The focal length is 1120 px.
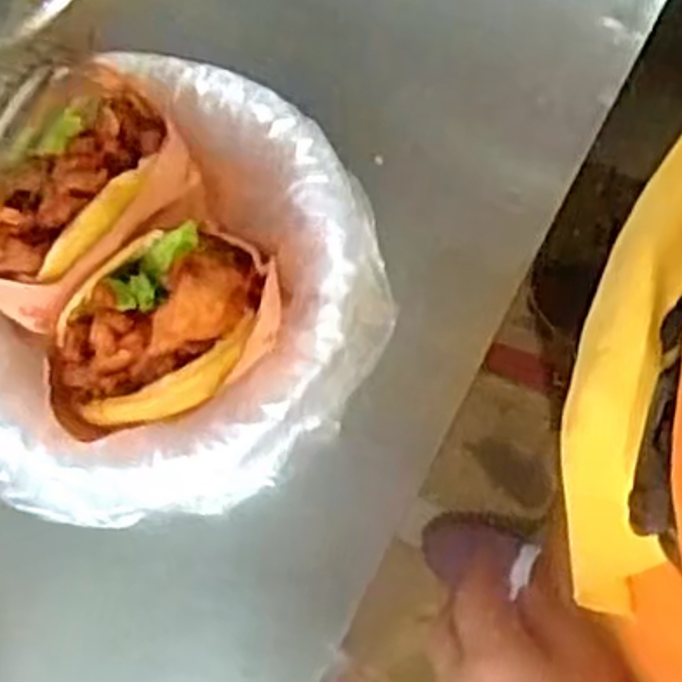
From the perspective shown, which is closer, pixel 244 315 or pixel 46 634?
pixel 244 315

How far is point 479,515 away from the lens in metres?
1.292

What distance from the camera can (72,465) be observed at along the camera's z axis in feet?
1.448

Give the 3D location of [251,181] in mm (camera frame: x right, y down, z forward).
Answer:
(-38, -68, 479)

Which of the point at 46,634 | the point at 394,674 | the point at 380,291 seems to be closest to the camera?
the point at 380,291

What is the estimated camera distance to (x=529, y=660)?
47.9cm

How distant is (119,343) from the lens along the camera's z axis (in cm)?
42.4

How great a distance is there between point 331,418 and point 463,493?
2.738 ft

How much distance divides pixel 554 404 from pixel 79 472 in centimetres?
94.0

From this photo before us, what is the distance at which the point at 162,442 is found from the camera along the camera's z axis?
44.0cm

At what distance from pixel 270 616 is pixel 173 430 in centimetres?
52.8

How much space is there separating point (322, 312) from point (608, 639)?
0.639 feet

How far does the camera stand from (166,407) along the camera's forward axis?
43.3cm

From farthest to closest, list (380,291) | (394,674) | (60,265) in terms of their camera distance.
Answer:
(394,674), (380,291), (60,265)

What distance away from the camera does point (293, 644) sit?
935 mm

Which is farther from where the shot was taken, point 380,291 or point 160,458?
point 380,291

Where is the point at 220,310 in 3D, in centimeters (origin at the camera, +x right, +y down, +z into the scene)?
(-4.5, -1.2, 42.4)

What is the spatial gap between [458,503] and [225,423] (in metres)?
0.888

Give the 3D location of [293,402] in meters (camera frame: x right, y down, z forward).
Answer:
(-0.018, 0.024, 0.438)

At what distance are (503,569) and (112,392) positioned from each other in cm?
89.6

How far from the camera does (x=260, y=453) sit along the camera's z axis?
44.3 cm

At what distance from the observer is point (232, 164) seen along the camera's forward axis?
48.0 cm

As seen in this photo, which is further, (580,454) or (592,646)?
(592,646)
